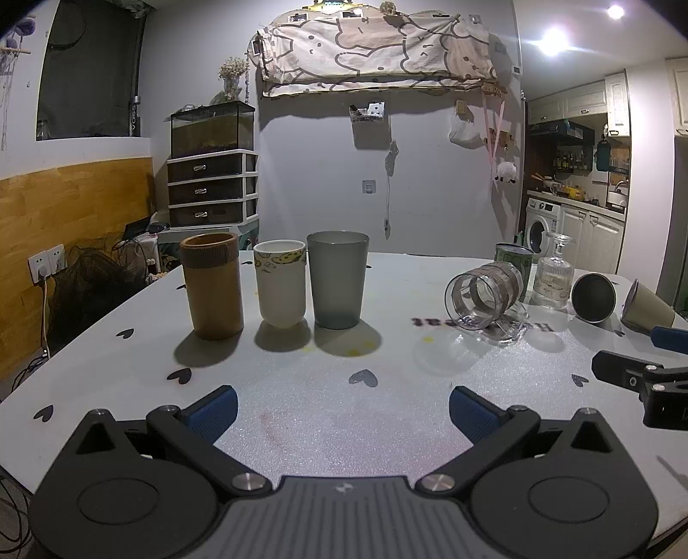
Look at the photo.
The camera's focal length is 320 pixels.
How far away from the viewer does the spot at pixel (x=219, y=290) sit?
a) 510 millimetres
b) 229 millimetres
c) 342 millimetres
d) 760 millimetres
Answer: c
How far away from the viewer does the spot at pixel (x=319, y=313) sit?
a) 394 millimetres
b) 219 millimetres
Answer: a
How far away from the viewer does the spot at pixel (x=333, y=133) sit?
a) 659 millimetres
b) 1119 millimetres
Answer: b
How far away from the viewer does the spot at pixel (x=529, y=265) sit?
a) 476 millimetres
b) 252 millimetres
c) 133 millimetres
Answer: a
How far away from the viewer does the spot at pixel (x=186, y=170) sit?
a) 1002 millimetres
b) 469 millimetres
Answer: a
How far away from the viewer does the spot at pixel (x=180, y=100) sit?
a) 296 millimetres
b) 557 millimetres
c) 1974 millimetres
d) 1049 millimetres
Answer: d
